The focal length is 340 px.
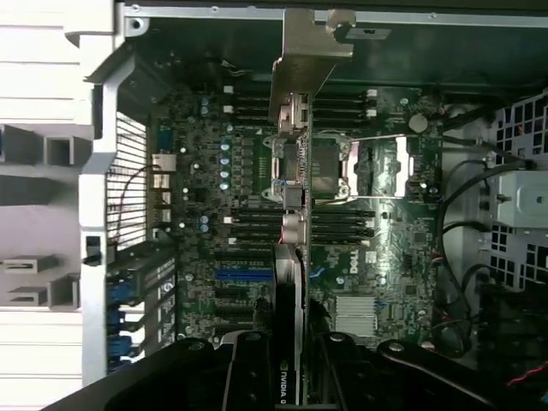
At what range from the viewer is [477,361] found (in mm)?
339

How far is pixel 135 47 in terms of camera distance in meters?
0.225

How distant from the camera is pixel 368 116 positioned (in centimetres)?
34.7

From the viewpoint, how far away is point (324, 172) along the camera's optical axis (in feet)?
1.184

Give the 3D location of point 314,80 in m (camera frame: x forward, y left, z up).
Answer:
(0.123, -0.015, 0.048)

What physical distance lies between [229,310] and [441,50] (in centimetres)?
31.6

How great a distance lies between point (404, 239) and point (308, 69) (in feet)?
0.966

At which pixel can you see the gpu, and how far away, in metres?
(291, 273), 0.136 metres

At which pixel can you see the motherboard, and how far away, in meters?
[386,249], 0.366 meters

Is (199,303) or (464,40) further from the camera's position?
(199,303)

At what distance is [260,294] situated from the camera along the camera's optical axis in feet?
1.211

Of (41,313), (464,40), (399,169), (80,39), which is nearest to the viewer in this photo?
(80,39)

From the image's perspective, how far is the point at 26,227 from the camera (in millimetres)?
378

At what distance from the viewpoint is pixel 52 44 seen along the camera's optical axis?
37.2 centimetres

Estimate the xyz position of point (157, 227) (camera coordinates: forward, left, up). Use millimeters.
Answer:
(351, 120, -19)

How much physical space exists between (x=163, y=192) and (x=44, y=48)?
217mm

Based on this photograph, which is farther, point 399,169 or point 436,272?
point 436,272

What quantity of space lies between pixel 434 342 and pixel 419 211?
147mm

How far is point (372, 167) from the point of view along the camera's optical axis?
362 millimetres
